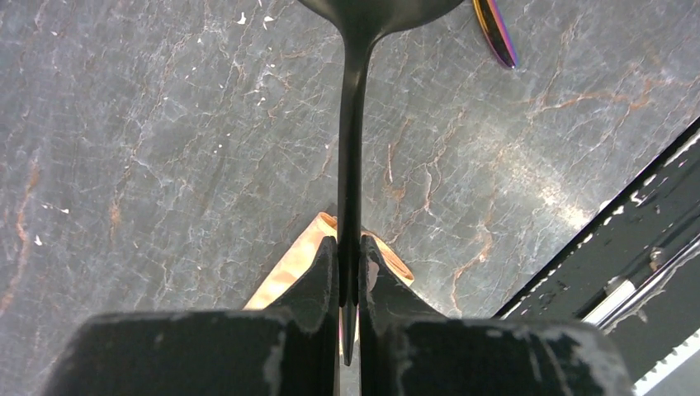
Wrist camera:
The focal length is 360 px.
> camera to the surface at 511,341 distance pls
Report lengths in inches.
Depth: 1.3 inches.
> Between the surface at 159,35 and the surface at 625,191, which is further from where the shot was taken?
The surface at 159,35 is more distant.
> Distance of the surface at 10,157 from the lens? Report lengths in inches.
Estimated at 14.6 inches.
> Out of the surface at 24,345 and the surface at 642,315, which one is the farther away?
The surface at 24,345 is further away.
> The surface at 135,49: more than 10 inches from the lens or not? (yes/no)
yes
